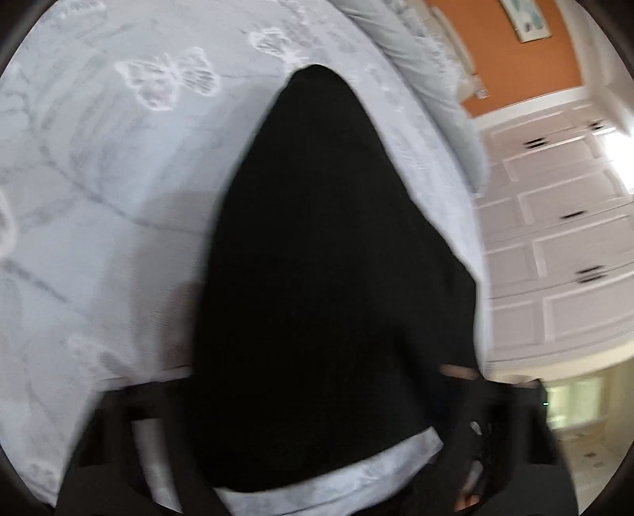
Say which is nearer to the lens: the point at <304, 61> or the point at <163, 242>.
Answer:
the point at <163, 242>
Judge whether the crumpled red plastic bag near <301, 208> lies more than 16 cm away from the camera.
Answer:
This image doesn't seem to have a crumpled red plastic bag in it.
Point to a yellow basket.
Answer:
I don't see any yellow basket in this image.
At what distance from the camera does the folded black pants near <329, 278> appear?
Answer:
12.3 cm
